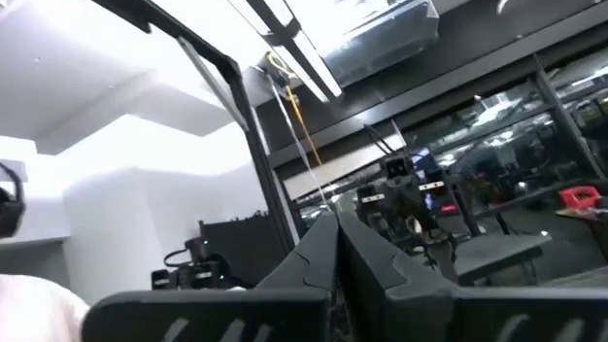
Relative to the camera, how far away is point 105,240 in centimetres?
309.4

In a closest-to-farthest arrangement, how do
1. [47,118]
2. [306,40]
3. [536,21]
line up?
1. [306,40]
2. [47,118]
3. [536,21]

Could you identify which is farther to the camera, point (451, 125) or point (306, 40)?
point (451, 125)

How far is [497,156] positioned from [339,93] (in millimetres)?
2137

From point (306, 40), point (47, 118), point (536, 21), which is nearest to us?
point (306, 40)

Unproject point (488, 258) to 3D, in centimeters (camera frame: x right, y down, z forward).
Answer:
(73.8, 35.3, 124.9)

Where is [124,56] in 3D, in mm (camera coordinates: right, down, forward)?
(-1475, -939, 2605)

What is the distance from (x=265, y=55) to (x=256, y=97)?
867mm

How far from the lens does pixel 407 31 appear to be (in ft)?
10.183

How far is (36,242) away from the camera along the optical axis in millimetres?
2996

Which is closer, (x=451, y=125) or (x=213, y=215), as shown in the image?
(x=213, y=215)

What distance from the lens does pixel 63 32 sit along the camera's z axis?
85.15 inches

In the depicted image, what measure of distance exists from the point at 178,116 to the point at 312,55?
2048 millimetres

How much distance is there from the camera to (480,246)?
1484 mm

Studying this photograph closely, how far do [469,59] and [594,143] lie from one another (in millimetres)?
1578

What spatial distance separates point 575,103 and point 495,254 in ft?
10.560

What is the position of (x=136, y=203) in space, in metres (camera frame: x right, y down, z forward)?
(-1.606, 0.312, 3.044)

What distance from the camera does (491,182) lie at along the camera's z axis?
362.1 cm

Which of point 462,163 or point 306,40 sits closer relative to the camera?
point 306,40

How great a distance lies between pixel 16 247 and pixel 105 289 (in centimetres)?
87.5

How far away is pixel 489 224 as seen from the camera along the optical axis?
354.2 centimetres

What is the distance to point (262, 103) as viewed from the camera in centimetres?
420.2

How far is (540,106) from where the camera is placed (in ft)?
11.533
